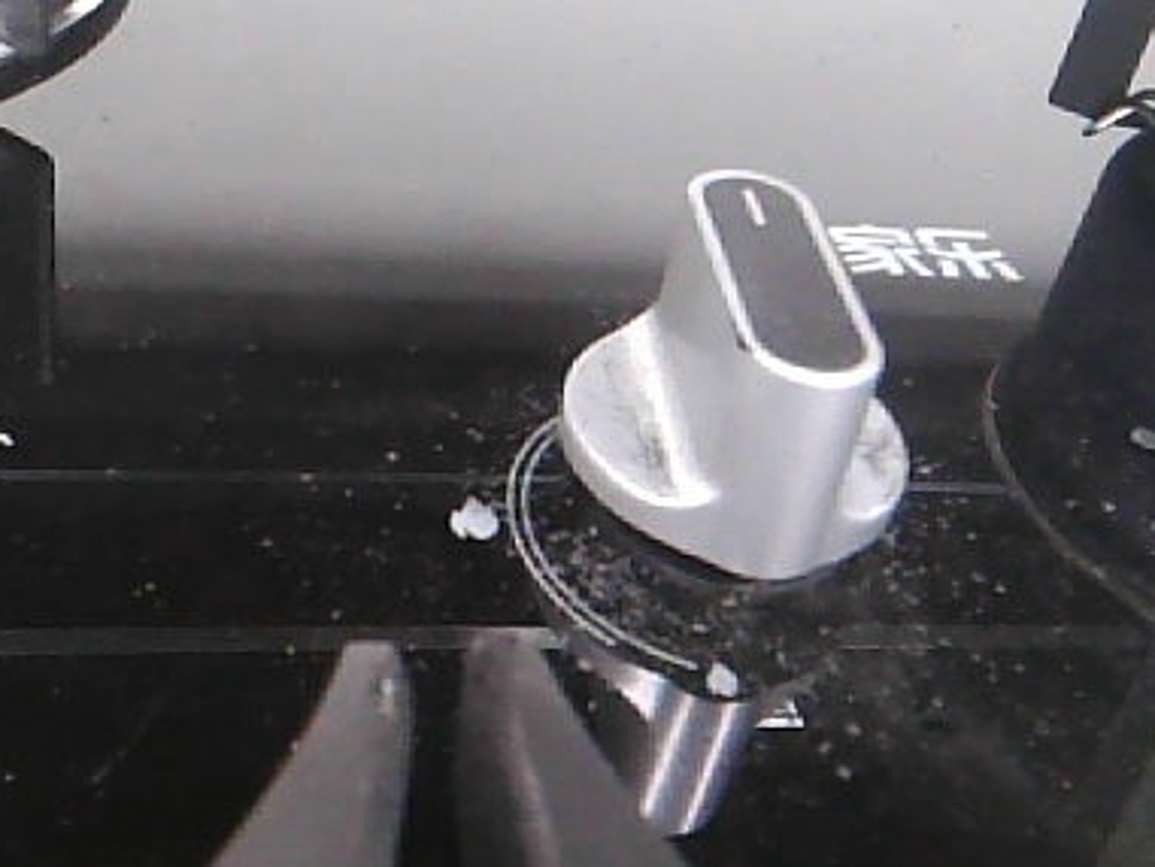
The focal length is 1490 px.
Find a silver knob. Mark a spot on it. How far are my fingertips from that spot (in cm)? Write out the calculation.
Where the fingertips would meet: at (438, 751), depth ≈ 11.6 cm
Silver knob: at (729, 425), depth ≈ 16.9 cm
Forward = object depth - fingertip depth = 16.9 - 11.6 = 5.3 cm
Right of the fingertips ≈ 3.3 cm
Down from the fingertips ≈ -2.2 cm
Total distance = √(forward² + right² + down²) = √(5.3² + 3.3² + (-2.2)²) = 6.6 cm
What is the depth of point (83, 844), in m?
0.148
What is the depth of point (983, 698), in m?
0.179
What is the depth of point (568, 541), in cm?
19.0
